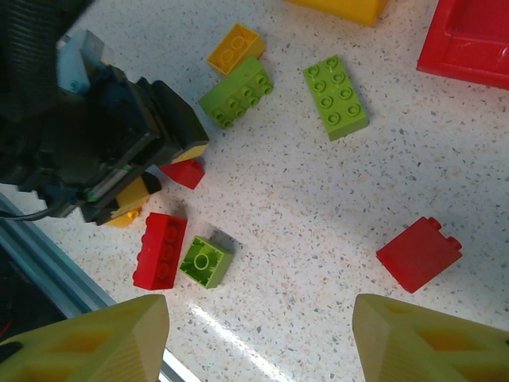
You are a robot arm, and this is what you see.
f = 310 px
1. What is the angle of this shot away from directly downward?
25°.
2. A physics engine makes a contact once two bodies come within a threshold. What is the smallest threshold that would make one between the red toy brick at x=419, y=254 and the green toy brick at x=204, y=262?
11.2 cm.
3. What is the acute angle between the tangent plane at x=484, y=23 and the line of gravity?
88°.
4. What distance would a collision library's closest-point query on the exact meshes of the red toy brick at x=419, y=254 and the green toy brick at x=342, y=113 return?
8.4 cm.
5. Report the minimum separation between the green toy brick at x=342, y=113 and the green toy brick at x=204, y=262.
12.1 cm.
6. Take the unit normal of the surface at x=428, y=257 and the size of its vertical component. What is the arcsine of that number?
90°.
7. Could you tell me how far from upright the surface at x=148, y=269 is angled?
88°.
